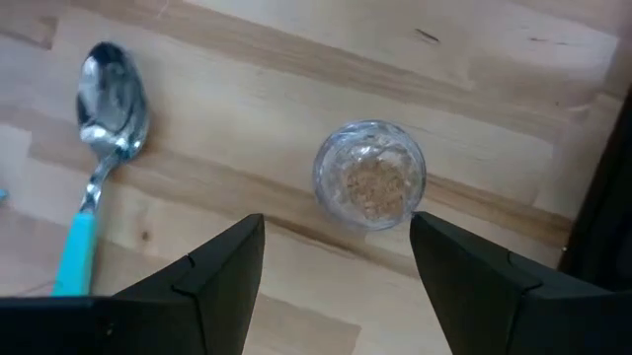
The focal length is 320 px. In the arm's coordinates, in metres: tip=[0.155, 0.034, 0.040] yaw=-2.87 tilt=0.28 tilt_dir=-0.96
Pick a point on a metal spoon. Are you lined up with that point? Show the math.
Metal spoon: pixel (111, 94)
Spot straight below the gripper: (345, 201)
Offset right in the image ≈ -0.111 m
Offset up in the image ≈ 0.052 m
Image right, in the arm's axes = (cos(yaw), sin(yaw)) = (cos(-2.87), sin(-2.87)) = (-0.963, -0.268)
Image up, in the arm's axes = (-sin(yaw), cos(yaw)) = (0.268, -0.963)
Move = offset right · image right + offset up · image up = -0.111 · (-0.963, -0.268) + 0.052 · (0.268, -0.963) = (0.121, -0.020) m
New position = tip + move = (0.155, 0.034) + (0.121, -0.020) = (0.276, 0.014) m
Length of the move = √(0.121² + (-0.020)²) = 0.123 m
Lined up (within 0.02 m)? 0.123 ≥ 0.02, so no
